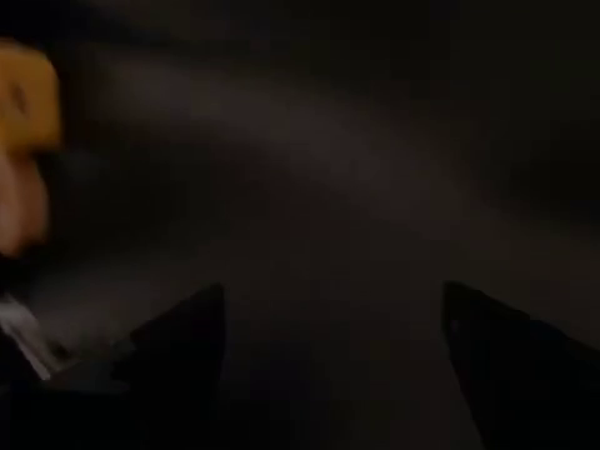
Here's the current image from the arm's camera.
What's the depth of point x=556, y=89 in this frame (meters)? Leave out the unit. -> 0.187
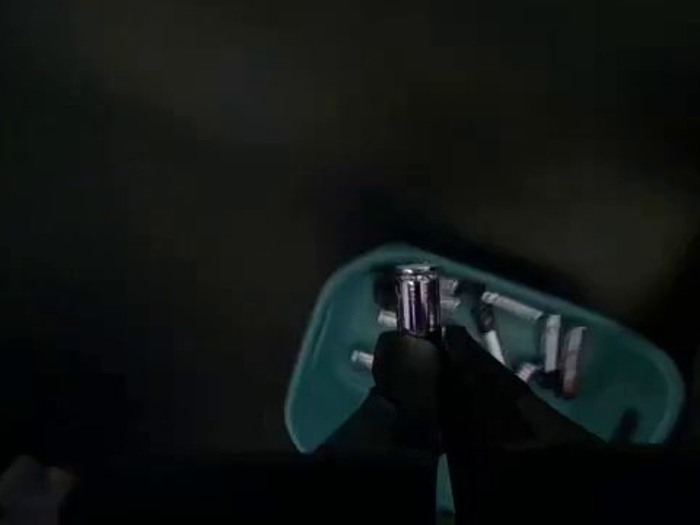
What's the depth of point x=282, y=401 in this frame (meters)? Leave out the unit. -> 0.280
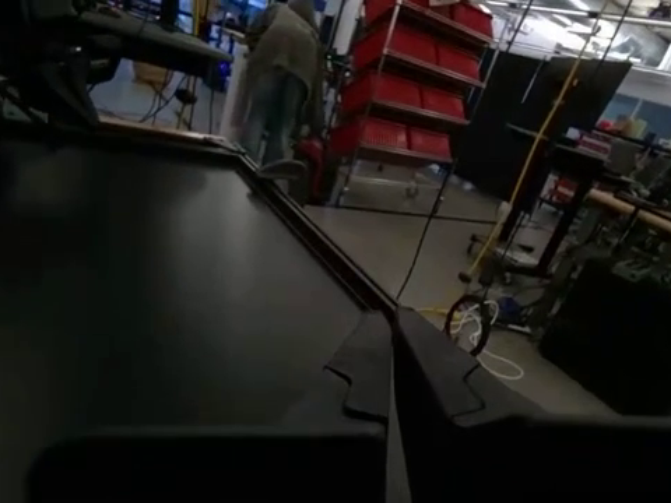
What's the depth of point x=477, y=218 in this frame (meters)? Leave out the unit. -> 4.582
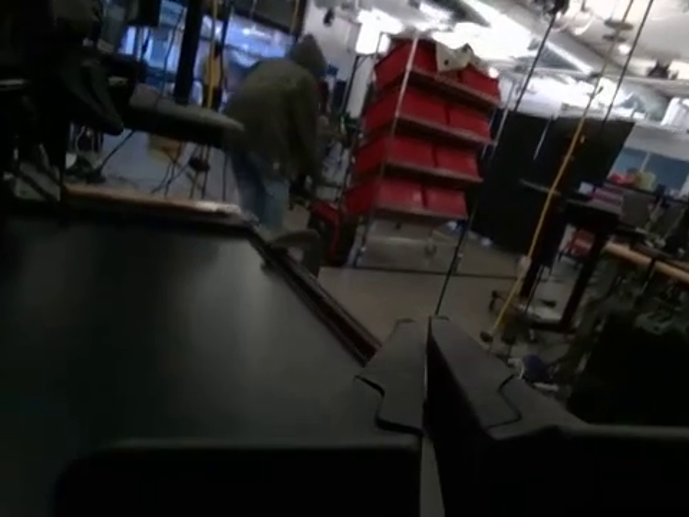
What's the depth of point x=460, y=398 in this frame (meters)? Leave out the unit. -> 0.068
